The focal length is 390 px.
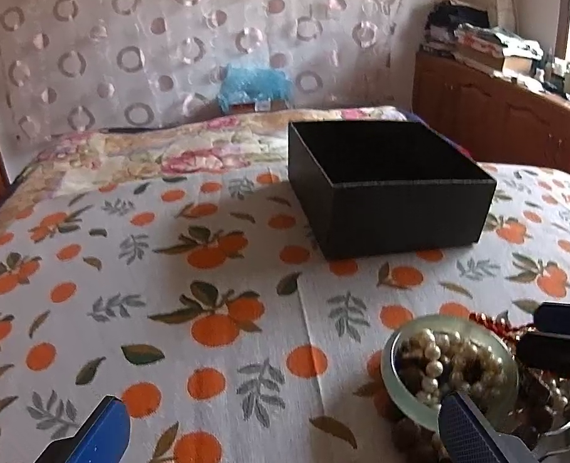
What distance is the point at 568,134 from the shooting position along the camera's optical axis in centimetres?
116.5

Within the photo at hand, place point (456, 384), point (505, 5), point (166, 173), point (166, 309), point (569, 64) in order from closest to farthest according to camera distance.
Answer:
point (456, 384), point (166, 309), point (166, 173), point (569, 64), point (505, 5)

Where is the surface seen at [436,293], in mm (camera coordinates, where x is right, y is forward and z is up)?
(98, 232, -38)

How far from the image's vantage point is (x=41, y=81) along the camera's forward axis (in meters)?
1.67

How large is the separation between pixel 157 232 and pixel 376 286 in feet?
0.55

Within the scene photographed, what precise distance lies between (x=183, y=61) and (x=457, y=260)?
6.431ft

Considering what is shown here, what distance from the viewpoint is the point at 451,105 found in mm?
1886

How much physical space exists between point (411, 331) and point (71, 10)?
7.055 ft

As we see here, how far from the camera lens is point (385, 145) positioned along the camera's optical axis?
35.0 centimetres

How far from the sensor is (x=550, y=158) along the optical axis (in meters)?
1.28

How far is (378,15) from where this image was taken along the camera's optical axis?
1.90m

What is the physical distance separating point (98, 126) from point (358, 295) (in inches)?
81.99

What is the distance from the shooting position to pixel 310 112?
56.22 inches

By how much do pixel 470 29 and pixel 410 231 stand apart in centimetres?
186.7

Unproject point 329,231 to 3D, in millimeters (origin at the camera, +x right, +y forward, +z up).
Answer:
(28, 242, 0)

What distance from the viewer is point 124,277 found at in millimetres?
244

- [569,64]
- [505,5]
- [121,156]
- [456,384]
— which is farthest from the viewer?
[505,5]

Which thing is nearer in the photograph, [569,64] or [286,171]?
[286,171]

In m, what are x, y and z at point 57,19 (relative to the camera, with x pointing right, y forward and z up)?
(-1.154, 1.525, 1.151)

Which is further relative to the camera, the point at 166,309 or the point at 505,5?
the point at 505,5

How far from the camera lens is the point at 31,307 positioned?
8.64 inches

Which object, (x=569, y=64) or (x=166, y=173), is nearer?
(x=166, y=173)

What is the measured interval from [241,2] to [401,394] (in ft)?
6.85
